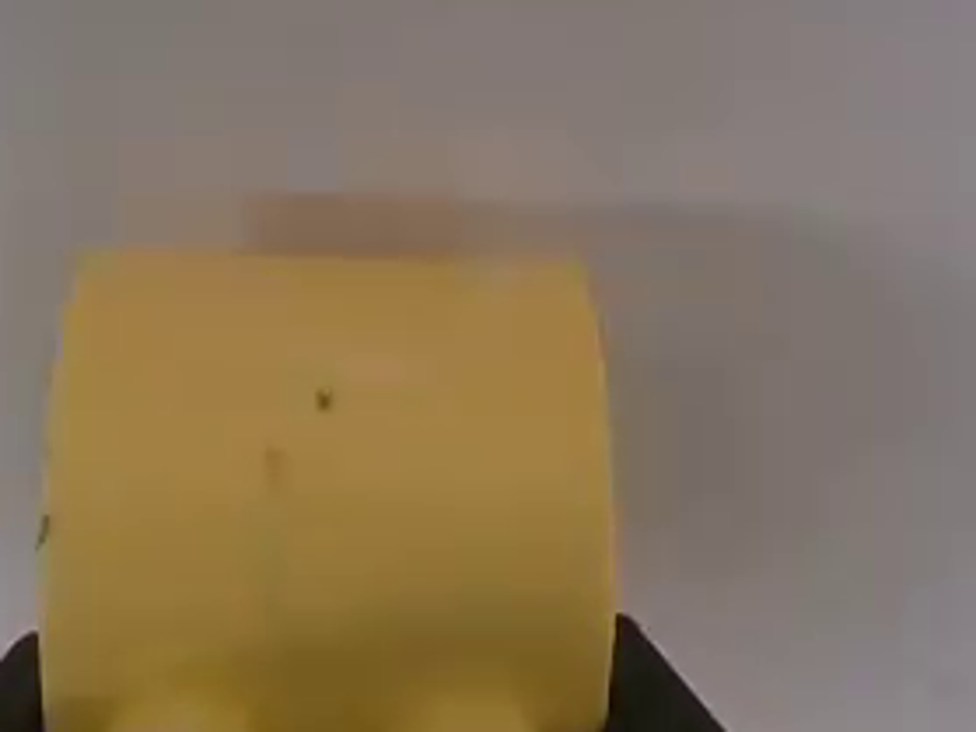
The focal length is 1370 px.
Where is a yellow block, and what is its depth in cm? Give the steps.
Position in the image: (330, 534)
Edge pixels: (43, 642), (610, 642)
Apparent span = 610 - 43 = 567 px
True span ≈ 3.1 cm
Depth = focal length * true span / apparent span = 1370 * 3.1 / 567 = 7.5 cm
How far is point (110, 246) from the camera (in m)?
0.10
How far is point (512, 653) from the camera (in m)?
0.07
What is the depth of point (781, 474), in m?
0.10
